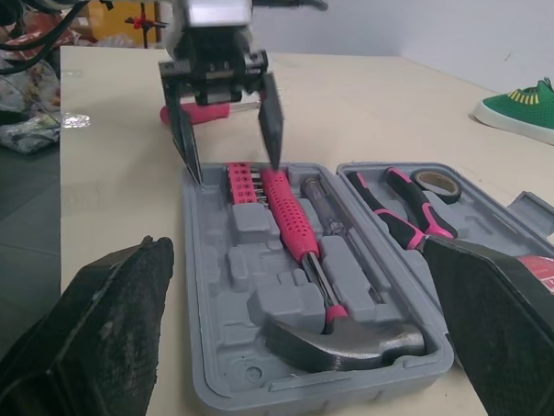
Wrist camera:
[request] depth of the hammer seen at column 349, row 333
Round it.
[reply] 0.16 meters
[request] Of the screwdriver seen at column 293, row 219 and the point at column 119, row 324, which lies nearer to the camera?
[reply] The point at column 119, row 324
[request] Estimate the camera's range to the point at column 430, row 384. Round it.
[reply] 0.16 meters
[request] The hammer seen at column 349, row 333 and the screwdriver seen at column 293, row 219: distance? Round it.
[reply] 0.09 meters
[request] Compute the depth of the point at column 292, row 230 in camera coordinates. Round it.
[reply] 0.23 meters
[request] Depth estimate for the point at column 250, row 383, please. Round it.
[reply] 0.15 meters
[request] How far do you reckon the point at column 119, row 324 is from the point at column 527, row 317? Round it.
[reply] 0.07 meters
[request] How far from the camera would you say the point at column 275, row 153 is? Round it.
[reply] 0.27 meters
